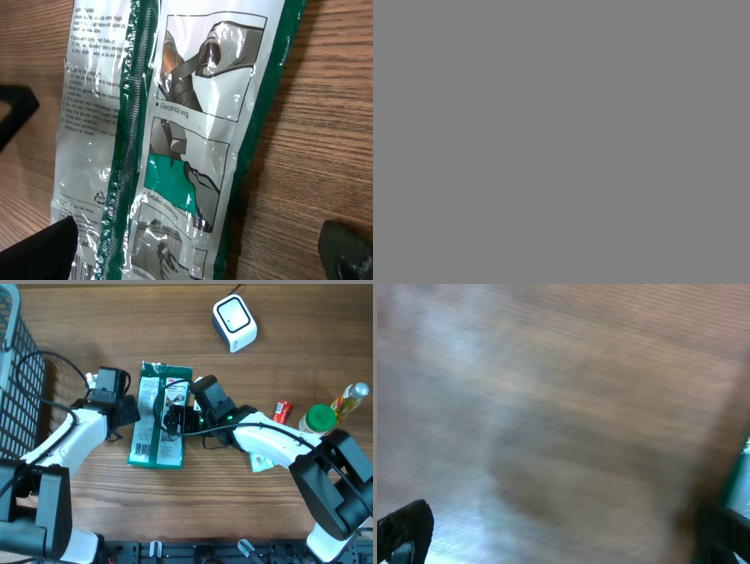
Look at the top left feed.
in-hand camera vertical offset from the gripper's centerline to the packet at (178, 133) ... 3 centimetres up
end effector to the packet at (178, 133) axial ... 3 centimetres
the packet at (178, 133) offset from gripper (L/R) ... 1 centimetre to the left
